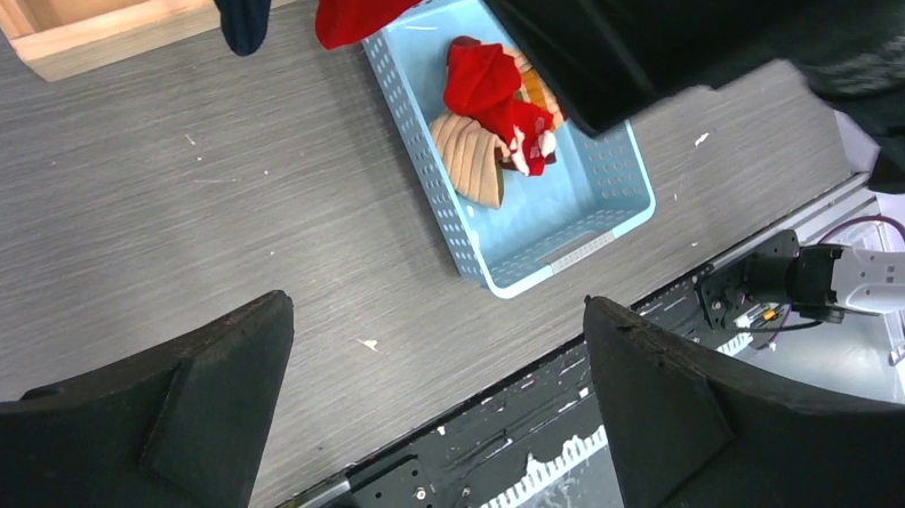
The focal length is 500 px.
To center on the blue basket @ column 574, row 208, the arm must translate right.
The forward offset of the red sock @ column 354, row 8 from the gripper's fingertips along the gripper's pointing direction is 12.3 cm.
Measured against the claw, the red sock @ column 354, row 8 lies left.
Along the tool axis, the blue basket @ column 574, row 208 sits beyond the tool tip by 30.7 cm.
